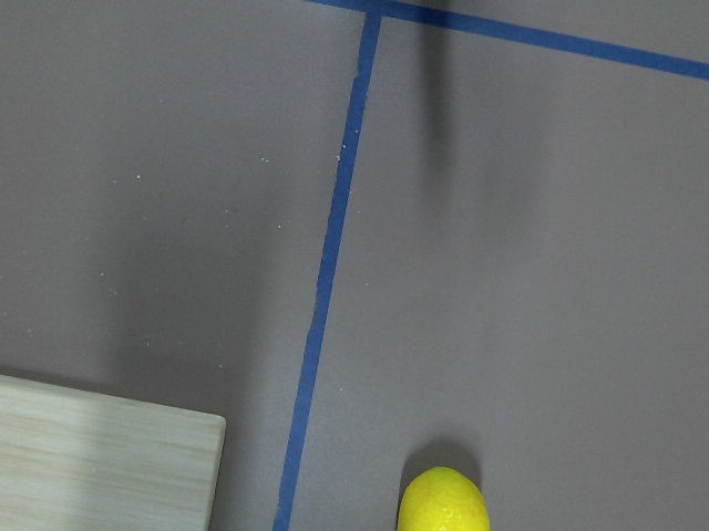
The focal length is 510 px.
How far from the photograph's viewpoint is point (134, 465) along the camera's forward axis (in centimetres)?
30.9

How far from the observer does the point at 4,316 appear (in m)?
0.318

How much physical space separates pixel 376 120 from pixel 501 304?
0.140 metres

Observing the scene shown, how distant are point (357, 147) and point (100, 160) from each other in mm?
158

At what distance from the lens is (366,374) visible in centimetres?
32.3

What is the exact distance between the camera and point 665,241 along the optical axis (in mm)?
323

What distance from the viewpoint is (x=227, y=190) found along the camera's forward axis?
31.7 centimetres

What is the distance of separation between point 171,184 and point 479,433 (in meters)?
0.248

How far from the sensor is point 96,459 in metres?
0.309

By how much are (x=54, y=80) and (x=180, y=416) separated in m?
0.219

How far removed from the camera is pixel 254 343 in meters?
0.321

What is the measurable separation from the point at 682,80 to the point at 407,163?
0.593ft

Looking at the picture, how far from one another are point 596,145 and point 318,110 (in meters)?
0.175

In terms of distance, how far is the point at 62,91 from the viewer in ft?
1.025

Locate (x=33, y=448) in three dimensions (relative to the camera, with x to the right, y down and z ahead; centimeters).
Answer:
(-19.4, 11.2, 30.8)

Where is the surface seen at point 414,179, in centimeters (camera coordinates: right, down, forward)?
(3.7, -5.2, 31.8)

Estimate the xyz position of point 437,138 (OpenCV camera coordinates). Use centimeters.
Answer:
(5.0, -7.8, 31.8)

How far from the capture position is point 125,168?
31.5 centimetres
